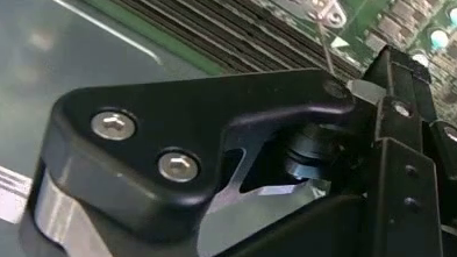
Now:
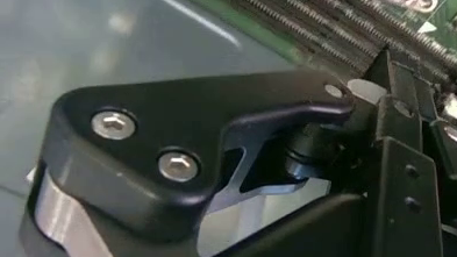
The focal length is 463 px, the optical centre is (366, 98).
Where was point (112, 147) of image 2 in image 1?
on the gripper
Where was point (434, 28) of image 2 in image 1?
[345, 43]
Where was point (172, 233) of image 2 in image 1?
on the gripper
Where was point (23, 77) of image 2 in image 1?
out of view
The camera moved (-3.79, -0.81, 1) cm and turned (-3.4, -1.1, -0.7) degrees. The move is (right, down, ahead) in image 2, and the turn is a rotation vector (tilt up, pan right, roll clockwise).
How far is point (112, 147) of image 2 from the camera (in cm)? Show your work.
In image 1: it moves with the camera, so can't triangulate
Depth by eye: about 6.9 cm
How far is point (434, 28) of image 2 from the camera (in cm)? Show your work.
In image 1: (345, 43)
Lens distortion: small
With the camera's turn undone = (345, 43) rotated by (3.4, 1.1, 0.7) degrees = (355, 15)
Parallax in x = 355 - 434 = -79 px
Pixels from centre = 355 - 366 = -11 px
Depth = (focal length * move right - pixels from centre * move ahead) / parallax = (463 * (-3.79) - (-11) * 1) / (-79) = (-1754.77 - (-11)) / (-79) = -1743.77 / (-79) = 22.1 cm
